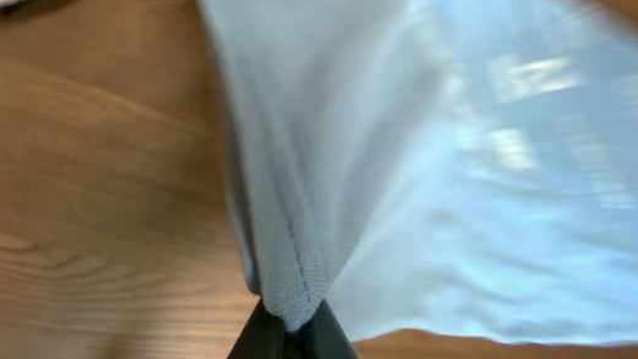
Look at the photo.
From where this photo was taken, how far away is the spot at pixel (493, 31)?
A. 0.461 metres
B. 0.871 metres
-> A
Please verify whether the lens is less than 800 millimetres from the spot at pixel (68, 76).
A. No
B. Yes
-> B
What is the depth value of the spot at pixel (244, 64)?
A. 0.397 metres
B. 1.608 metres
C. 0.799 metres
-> A
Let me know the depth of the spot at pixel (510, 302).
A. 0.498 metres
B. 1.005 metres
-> A
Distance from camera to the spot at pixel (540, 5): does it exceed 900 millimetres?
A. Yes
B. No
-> B
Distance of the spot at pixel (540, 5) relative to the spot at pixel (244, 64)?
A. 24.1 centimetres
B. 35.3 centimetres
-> B
